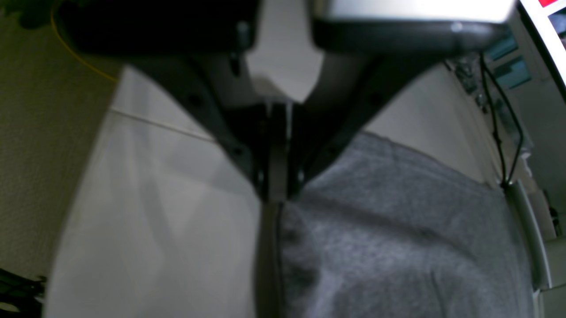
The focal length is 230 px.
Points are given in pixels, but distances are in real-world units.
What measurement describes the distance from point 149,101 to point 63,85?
86.1 cm

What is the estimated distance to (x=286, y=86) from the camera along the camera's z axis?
17.4 cm

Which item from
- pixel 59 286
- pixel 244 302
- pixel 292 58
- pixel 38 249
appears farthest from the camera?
pixel 38 249

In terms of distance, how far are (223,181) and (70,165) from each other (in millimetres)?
762

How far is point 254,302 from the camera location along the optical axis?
0.10m

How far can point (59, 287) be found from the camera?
6.9 centimetres

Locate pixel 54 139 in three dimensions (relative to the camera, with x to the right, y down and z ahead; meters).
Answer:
(-0.621, -0.051, 0.643)

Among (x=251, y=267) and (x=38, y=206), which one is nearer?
(x=251, y=267)

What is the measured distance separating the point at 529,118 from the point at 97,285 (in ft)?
9.87

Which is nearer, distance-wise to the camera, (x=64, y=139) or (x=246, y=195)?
(x=246, y=195)

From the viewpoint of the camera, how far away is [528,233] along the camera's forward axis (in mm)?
417

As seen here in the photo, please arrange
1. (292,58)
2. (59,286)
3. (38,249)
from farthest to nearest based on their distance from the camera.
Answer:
(38,249) > (292,58) > (59,286)

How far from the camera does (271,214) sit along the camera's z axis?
0.401 feet

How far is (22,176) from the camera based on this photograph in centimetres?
57.2

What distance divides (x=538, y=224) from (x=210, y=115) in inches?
28.71

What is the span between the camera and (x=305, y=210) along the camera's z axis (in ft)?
0.44

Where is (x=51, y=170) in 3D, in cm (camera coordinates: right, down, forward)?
(-60.3, 3.1, 61.6)

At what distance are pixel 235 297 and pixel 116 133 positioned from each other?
0.08 metres

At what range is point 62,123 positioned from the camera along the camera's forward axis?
667 mm

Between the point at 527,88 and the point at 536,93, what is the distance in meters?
0.09

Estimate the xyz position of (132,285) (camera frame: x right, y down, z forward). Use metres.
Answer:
(-0.050, 0.043, 0.080)

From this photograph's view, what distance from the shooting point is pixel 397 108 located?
301 millimetres
